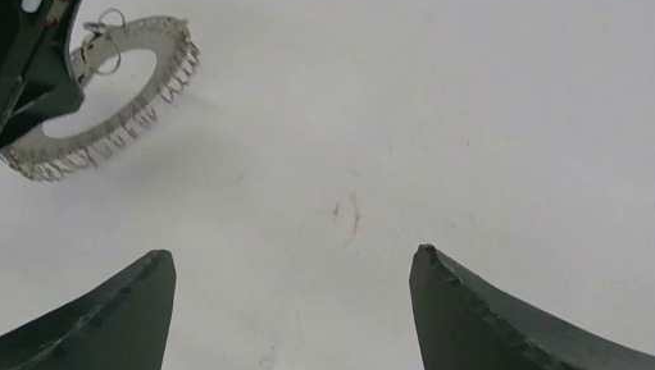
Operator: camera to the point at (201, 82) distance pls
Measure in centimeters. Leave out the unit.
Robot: 46.4
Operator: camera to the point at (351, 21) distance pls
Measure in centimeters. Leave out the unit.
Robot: 50.1
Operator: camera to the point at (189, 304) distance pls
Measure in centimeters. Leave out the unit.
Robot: 37.8
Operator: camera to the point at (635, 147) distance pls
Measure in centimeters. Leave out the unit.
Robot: 45.2
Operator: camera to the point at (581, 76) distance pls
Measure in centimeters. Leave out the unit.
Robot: 48.3
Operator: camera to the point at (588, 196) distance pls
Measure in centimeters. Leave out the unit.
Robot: 43.0
